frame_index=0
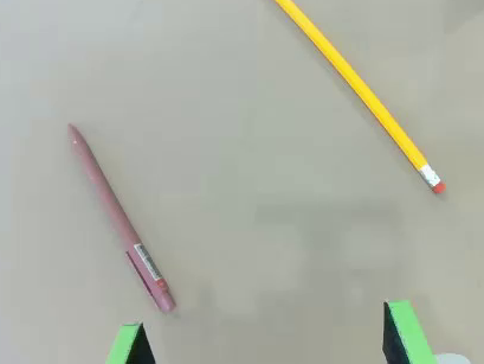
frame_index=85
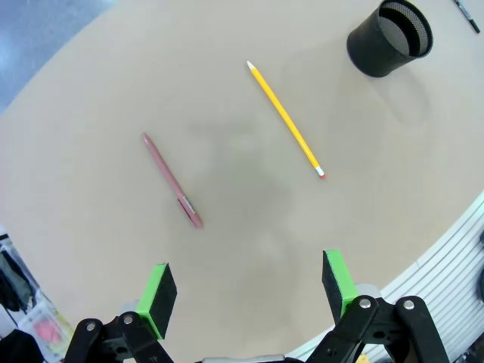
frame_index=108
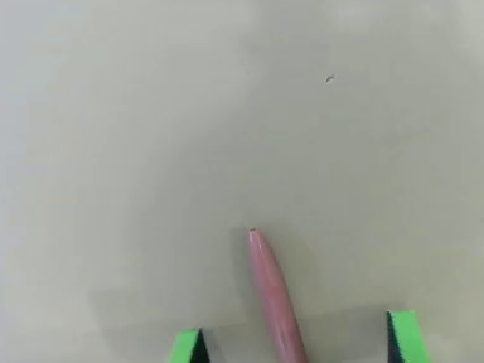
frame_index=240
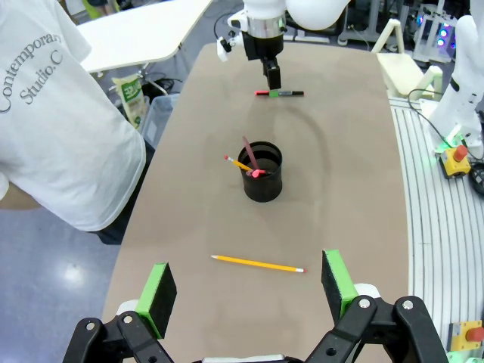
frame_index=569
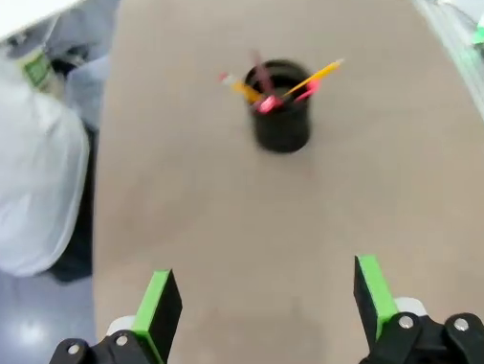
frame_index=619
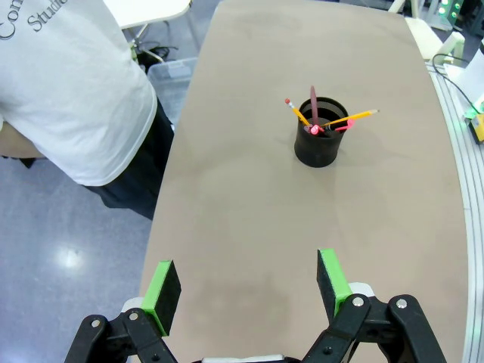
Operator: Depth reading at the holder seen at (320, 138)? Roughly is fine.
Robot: 40 cm
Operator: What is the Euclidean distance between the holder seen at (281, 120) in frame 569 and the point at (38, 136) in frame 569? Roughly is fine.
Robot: 41 cm
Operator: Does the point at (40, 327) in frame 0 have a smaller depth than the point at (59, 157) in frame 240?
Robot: yes
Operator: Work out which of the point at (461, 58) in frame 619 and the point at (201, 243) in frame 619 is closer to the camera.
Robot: the point at (201, 243) in frame 619
